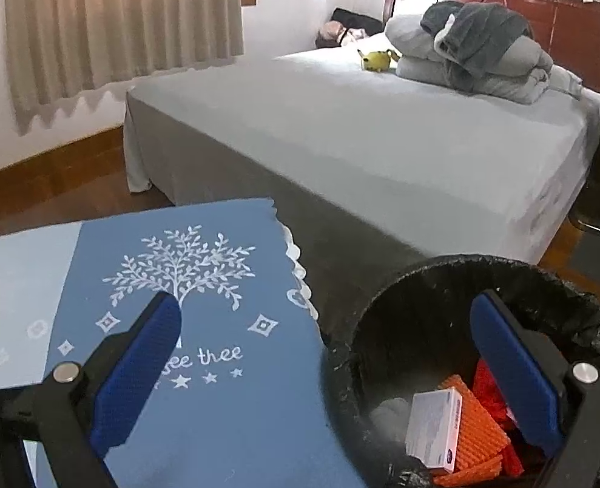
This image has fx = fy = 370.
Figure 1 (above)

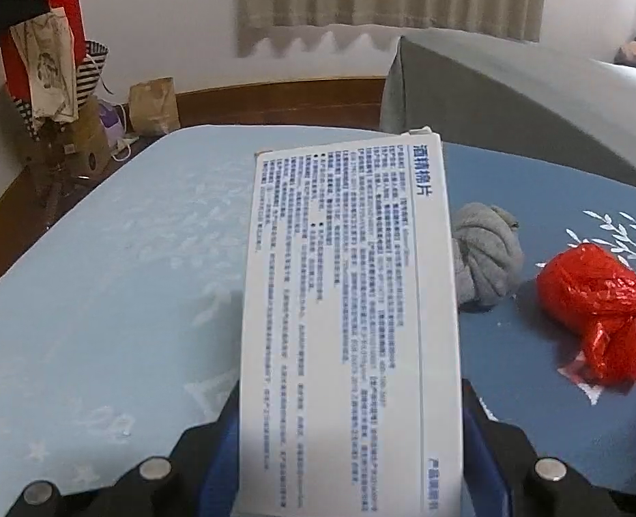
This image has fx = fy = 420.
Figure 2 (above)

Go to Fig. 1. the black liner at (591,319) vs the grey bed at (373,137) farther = the grey bed
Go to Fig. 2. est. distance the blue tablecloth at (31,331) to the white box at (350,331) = 0.190 m
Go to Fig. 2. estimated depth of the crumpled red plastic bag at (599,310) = 0.150 m
